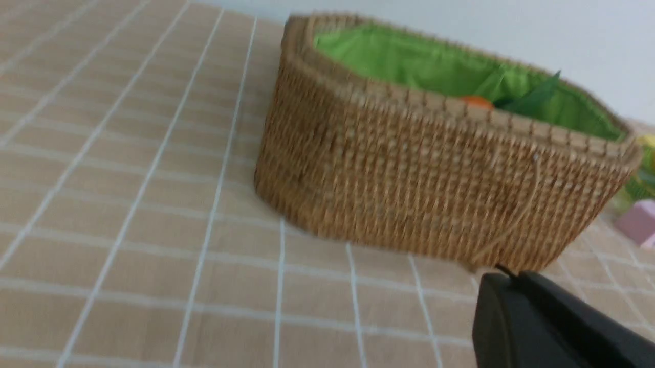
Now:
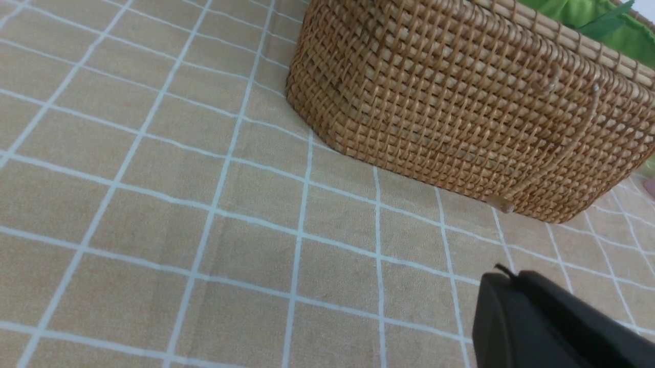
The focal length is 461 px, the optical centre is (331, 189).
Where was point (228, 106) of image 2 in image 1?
[199, 208]
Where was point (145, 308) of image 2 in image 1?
out of view
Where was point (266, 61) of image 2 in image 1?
[234, 161]
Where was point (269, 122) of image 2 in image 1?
[241, 218]
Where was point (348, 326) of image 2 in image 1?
out of view
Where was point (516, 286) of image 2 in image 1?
on the gripper
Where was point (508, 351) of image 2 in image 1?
on the gripper
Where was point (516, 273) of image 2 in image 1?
on the gripper
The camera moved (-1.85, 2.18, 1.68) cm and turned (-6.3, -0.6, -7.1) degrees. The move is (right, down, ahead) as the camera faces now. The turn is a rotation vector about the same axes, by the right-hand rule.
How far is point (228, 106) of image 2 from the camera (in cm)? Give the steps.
Same point in image 1: (199, 208)
Lens distortion: small
With the camera's turn undone = (199, 208) rotated by (6.3, 0.6, 7.1) degrees = (206, 141)
Parallax in y = 141 − 106 = 35 px
Pixels from centre = 141 − 189 = -48 px
Depth = (focal length × move down − pixels from centre × move ahead) ÷ parallax = (461 × 2.18 − (-48) × 1.68) ÷ 35 = (1004.98 − (-80.64)) ÷ 35 = 1085.62 ÷ 35 = 31.0 cm
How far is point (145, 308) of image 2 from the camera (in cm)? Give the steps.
Same point in image 1: out of view, so can't triangulate
Depth ≈ 19.4 cm
